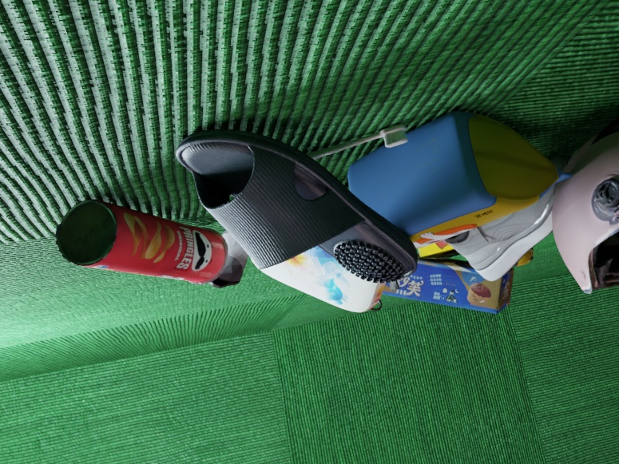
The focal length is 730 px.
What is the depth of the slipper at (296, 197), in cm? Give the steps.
Opposite edges: (196, 133), (382, 282)
True span across the line of sight ≈ 21.6 cm
Span in the image = √((382 − 196)² + (282 − 133)²) = 238 px
Depth = focal length × true span / span in the image = 730 × 21.6 / 238 = 66.3 cm
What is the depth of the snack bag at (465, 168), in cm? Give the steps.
Opposite edges: (369, 207), (529, 144)
True span across the line of sight ≈ 18.5 cm
Span in the image = √((529 − 369)² + (207 − 144)²) = 172 px
Depth = focal length × true span / span in the image = 730 × 18.5 / 172 = 78.5 cm
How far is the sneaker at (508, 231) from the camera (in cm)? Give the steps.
Opposite edges: (446, 241), (555, 184)
True span across the line of sight ≈ 17.3 cm
Span in the image = √((555 − 446)² + (241 − 184)²) = 123 px
Depth = focal length × true span / span in the image = 730 × 17.3 / 123 = 102.7 cm
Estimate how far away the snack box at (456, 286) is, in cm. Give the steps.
Opposite edges: (387, 284), (508, 304)
True span across the line of sight ≈ 21.1 cm
Span in the image = √((508 − 387)² + (304 − 284)²) = 123 px
Depth = focal length × true span / span in the image = 730 × 21.1 / 123 = 125.2 cm
